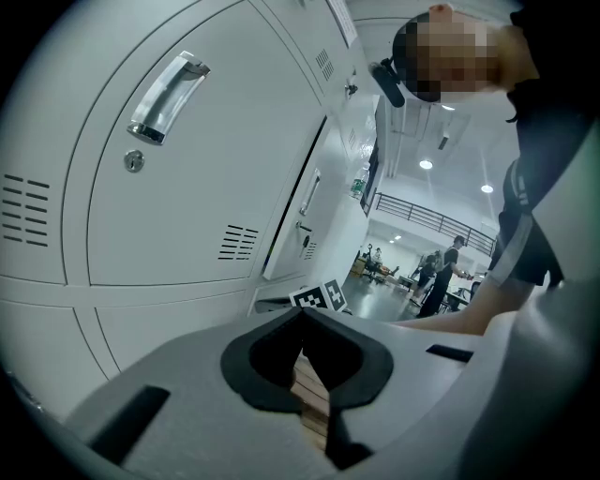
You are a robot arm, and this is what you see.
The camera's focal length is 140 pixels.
What distance is point (267, 203) from the camera at? Report lengths in mm.
Point (267, 203) is at a depth of 256 mm.

Depth of point (232, 309) from the viewer? Report lengths in mm.
Point (232, 309) is at a depth of 272 mm.

Pick the nearer of point (382, 117) and point (256, 260).
Between point (256, 260) and point (382, 117), the nearer to the camera turns out to be point (256, 260).

Need depth of point (172, 244) from the camera. Report lengths in mm.
The camera's distance to point (172, 244) comes out to 142 mm.

distance from camera to point (223, 262)? Report lengths in mm.
Point (223, 262) has a depth from the camera of 218 mm.

Find the depth of point (382, 143). Report lengths in mm.
Point (382, 143) has a depth from the camera of 3810 mm.

If you measured straight from point (223, 262) to point (382, 117) with a ruler, what would you get? Report lengths in mm.
The 3D distance between point (223, 262) and point (382, 117) comes to 4961 mm.

